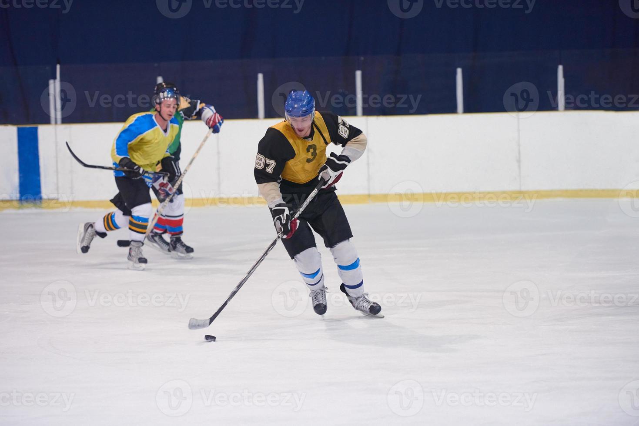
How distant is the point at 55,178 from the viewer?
671 inches

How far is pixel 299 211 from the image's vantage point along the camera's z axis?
6.32 meters

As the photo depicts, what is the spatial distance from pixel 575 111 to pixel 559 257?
718 cm

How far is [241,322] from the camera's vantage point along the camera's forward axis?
651cm

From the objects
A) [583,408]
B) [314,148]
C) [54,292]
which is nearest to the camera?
[583,408]

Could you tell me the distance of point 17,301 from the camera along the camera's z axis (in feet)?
25.0

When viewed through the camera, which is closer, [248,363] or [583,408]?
[583,408]

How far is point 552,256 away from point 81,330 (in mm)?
4045

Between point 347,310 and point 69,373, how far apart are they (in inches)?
85.1

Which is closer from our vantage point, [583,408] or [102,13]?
[583,408]

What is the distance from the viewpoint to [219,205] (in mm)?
17094

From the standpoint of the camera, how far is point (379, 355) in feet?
17.3

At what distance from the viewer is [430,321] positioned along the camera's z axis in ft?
20.7

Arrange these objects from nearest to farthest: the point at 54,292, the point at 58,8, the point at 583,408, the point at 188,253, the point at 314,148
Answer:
the point at 583,408
the point at 314,148
the point at 54,292
the point at 188,253
the point at 58,8

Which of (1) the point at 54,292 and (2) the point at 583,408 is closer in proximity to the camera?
(2) the point at 583,408

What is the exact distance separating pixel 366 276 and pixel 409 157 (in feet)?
27.0

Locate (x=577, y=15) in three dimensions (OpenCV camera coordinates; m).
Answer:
(3.38, -2.58, 19.67)

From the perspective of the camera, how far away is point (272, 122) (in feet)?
55.4

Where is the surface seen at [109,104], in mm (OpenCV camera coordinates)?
(-2532, -1303, 18109)

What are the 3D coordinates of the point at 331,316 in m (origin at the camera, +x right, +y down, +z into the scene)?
(0.05, 0.46, 6.68)

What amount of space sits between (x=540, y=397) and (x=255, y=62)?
561 inches

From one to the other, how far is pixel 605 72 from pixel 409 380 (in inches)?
544

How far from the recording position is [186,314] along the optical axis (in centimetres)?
686
